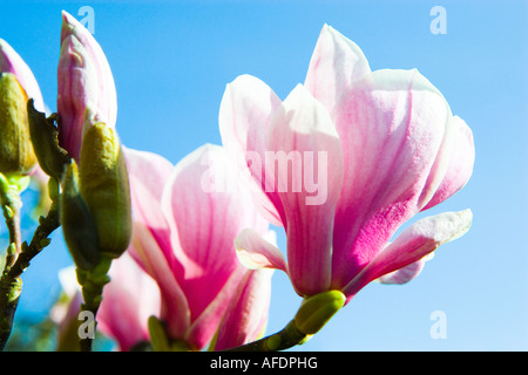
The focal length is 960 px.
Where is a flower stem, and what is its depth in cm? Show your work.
Pixel: (93, 294)
Edges: (85, 350), (102, 257)
Apparent size = √((102 - 85)² + (350 - 257)²) = 95 px
Physical size ≈ 2.6 cm
Depth = focal length · physical size / apparent size = 960 · 2.6 / 95 = 26.3 cm
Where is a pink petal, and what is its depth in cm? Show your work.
Pixel: (384, 162)
Edges: (342, 286), (410, 70)
Apparent size = √((410 - 342)² + (286 - 70)²) = 226 px
Physical size ≈ 6.4 cm
Depth = focal length · physical size / apparent size = 960 · 6.4 / 226 = 27.2 cm
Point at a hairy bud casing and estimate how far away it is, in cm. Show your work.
Pixel: (106, 188)
Edges: (96, 123), (116, 257)
Apparent size = √((116 - 96)² + (257 - 123)²) = 135 px
Physical size ≈ 3.6 cm
Depth = focal length · physical size / apparent size = 960 · 3.6 / 135 = 25.6 cm
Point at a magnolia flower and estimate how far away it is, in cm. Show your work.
Pixel: (346, 169)
Edges: (248, 75), (419, 270)
Apparent size = √((419 - 248)² + (270 - 75)²) = 259 px
Physical size ≈ 7.5 cm
Depth = focal length · physical size / apparent size = 960 · 7.5 / 259 = 27.8 cm
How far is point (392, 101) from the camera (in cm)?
27.2
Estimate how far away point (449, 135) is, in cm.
27.6
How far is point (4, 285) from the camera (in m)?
0.28
